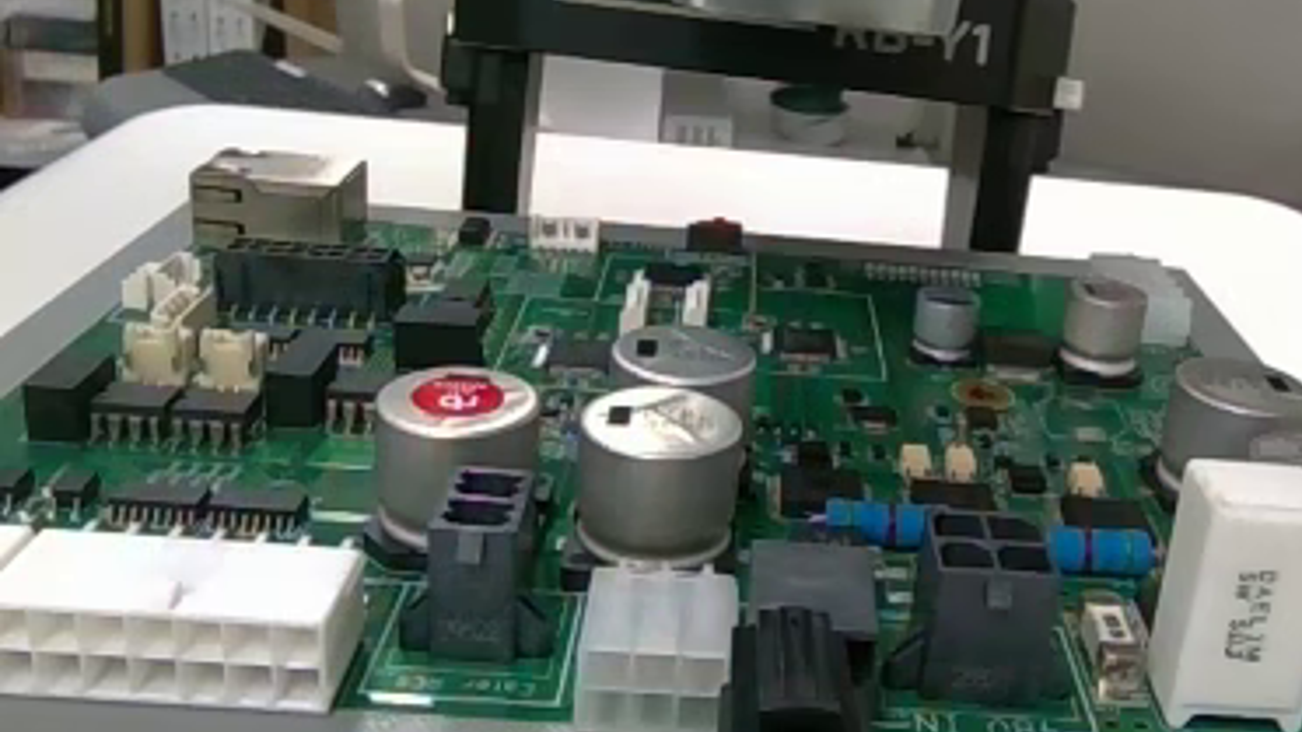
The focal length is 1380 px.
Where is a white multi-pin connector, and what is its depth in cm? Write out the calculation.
Pixel: (159, 614)
Edges: (177, 706), (186, 538)
Size in the image = √((186 - 177)² + (706 - 538)²) = 168 px
Actual size ≈ 1.6 cm
Distance = focal length · actual size / size in the image = 1380 · 1.6 / 168 = 13.1 cm
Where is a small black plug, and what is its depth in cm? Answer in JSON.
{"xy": [803, 705], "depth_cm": 11.9}
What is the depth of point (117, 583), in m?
0.128
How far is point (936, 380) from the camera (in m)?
0.216
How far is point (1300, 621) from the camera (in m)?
0.137
